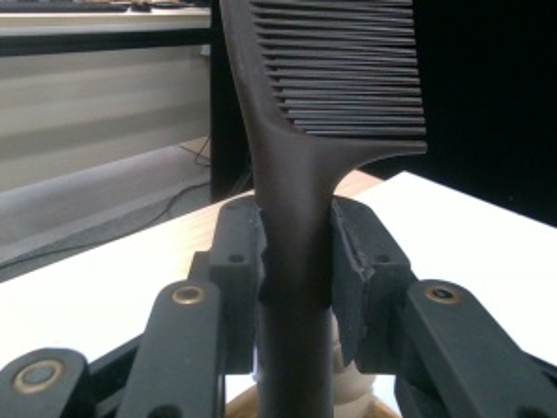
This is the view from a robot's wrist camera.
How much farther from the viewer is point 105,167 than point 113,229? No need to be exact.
40 cm
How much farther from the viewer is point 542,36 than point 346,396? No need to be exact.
48 cm
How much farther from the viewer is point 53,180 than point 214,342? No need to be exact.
165 cm
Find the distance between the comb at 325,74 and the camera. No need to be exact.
9 cm
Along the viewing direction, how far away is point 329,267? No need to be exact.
8 cm
